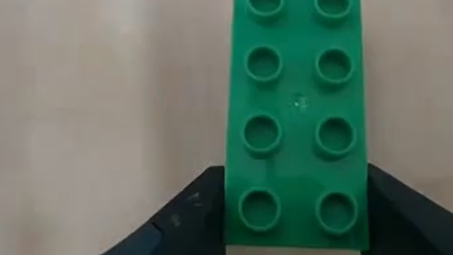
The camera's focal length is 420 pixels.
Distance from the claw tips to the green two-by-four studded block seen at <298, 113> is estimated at 2.6 centimeters.
